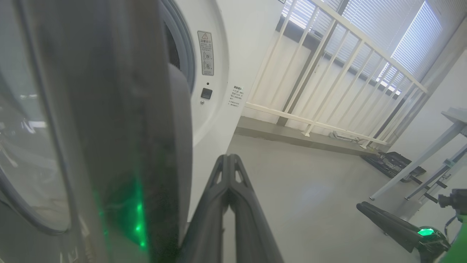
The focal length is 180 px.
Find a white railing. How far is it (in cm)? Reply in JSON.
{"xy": [386, 109], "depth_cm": 165.9}
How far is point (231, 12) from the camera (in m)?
0.331
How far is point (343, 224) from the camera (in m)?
0.868
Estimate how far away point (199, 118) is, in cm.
43.0
